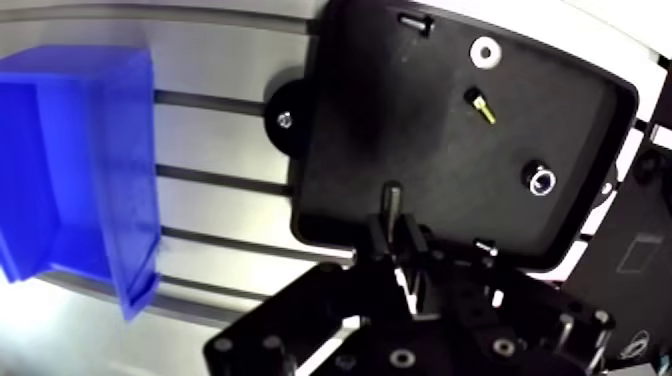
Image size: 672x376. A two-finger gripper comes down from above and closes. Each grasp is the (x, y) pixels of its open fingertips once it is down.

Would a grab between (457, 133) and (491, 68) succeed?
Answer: Yes

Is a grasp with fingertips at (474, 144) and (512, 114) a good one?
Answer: No

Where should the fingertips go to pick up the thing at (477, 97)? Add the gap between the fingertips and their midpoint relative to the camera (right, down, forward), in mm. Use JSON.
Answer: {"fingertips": [[463, 124], [499, 85]], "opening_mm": 31, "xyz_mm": [89, -48, 196]}

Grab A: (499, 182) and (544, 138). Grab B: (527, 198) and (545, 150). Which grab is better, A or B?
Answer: B

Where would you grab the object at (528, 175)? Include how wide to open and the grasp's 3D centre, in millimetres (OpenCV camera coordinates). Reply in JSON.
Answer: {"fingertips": [[513, 197], [557, 153]], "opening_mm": 41, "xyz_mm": [136, -10, 216]}

